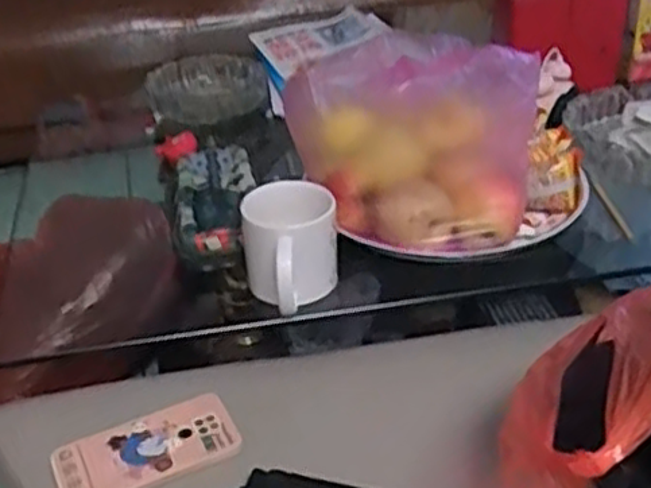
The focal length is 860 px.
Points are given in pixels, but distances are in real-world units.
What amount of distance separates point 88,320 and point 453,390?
54.0cm

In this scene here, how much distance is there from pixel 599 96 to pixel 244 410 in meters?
0.614

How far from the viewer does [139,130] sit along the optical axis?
2014mm

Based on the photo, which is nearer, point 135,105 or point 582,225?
point 582,225

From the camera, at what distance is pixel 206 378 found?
0.802 meters

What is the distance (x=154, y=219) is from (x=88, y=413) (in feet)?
1.480

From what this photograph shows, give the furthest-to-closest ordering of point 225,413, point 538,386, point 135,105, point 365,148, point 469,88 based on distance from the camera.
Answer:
point 135,105 > point 365,148 > point 469,88 > point 225,413 > point 538,386

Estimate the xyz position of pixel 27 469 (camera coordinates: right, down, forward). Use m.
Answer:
(-0.245, 0.185, 0.692)

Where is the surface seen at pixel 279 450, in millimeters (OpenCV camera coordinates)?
(-38, 172, 711)

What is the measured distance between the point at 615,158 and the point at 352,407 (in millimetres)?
432

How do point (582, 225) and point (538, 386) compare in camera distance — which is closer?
point (538, 386)

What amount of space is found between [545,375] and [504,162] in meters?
0.343

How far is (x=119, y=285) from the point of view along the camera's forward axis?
1122 millimetres

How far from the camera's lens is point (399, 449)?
2.342 feet

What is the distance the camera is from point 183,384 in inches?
31.03

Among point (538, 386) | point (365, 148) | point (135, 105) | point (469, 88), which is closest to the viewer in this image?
point (538, 386)

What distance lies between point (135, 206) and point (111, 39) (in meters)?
0.638

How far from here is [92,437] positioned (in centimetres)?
71.6

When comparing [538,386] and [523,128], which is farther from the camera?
[523,128]

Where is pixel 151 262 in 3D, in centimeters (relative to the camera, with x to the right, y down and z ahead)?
(-23.2, 2.4, 113.5)

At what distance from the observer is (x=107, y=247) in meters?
1.130

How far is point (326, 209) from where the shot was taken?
0.787 metres

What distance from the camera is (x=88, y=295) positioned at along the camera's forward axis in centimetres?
110.1
